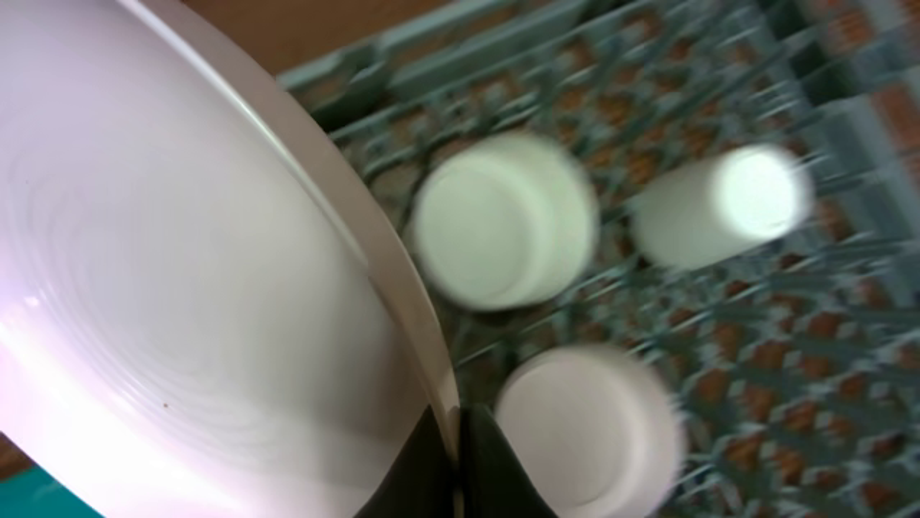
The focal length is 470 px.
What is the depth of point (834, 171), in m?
0.398
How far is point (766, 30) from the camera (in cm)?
39.8
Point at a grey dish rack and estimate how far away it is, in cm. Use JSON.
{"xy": [663, 81], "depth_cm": 39.9}
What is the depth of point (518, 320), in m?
0.372
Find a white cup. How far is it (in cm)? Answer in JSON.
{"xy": [506, 206], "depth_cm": 27.4}
